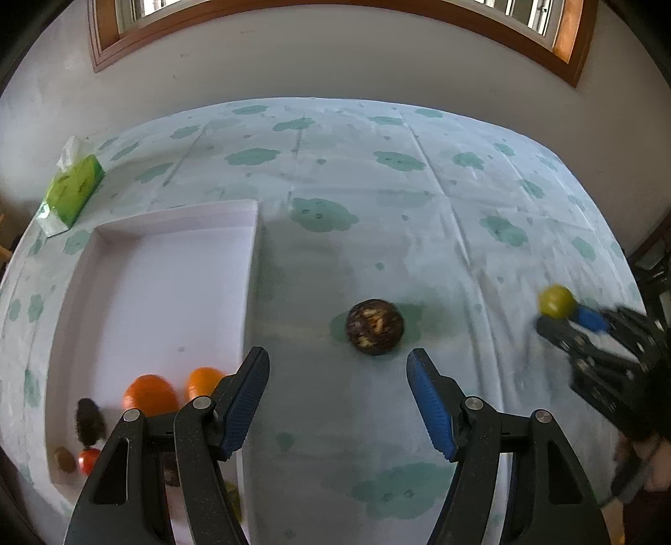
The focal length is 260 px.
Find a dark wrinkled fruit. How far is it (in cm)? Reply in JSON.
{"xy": [373, 324], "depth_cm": 16.2}
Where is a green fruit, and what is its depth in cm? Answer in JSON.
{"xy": [555, 299], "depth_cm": 14.6}
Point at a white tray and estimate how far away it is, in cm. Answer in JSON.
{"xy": [157, 292], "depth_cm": 18.6}
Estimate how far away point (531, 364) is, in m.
0.17
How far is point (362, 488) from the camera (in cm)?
12.7
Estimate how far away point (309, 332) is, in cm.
18.1
